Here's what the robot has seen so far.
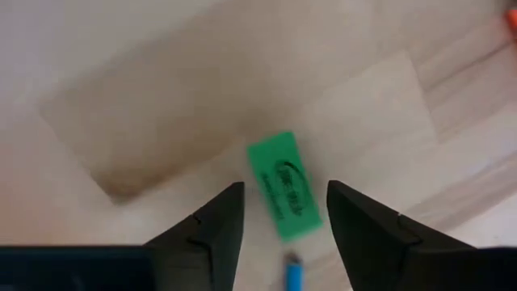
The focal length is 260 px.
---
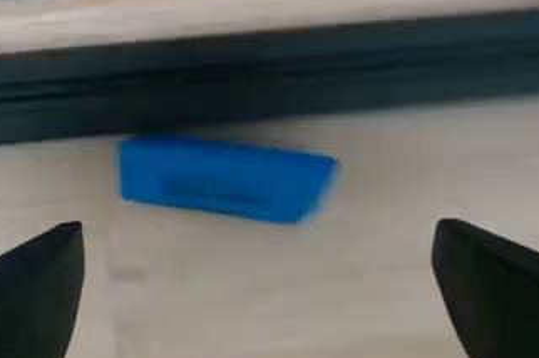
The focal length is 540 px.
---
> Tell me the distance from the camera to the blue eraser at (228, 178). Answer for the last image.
roughly 12.8cm
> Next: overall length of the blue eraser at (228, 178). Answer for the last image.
roughly 5.0cm
